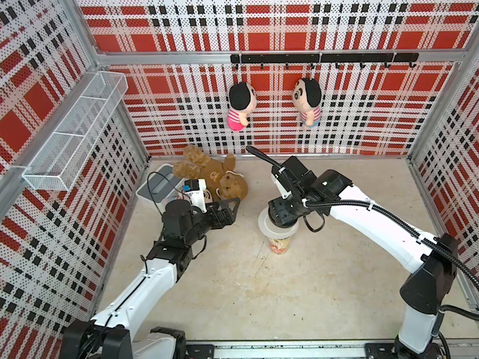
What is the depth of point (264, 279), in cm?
89.5
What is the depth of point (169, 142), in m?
1.232
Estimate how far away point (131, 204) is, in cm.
114.8
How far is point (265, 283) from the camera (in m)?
0.885
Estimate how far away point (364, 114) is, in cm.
113.8
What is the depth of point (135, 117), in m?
1.117
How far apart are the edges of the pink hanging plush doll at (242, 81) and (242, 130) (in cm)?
16.7
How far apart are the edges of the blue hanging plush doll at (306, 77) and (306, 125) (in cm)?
15.7
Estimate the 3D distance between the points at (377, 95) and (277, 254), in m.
0.694
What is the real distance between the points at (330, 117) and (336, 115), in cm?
2.3
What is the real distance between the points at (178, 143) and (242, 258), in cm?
60.3
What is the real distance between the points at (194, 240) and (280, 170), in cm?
28.7
